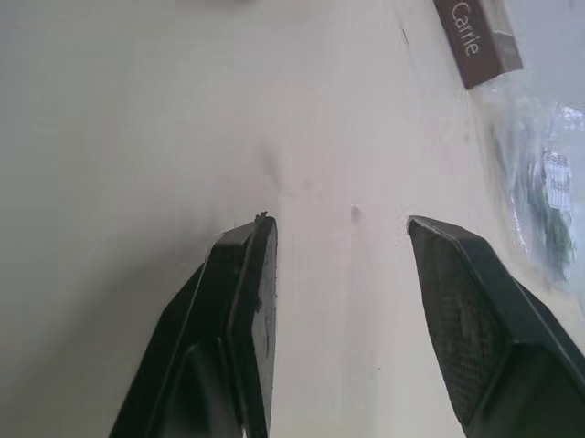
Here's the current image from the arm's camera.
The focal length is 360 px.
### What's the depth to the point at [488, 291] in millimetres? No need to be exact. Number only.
60

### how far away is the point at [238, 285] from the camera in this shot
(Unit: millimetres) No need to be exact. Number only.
64

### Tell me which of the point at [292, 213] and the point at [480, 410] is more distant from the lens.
point at [292, 213]

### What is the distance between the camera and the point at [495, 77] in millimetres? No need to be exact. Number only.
355

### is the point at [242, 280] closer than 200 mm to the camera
Yep.

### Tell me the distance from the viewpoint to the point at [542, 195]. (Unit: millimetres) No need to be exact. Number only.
383

